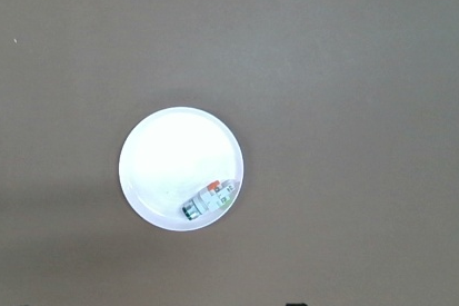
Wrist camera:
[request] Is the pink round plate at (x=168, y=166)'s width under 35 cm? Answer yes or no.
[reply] yes
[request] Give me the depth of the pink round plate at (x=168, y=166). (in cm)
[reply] It's about 64.8 cm away.
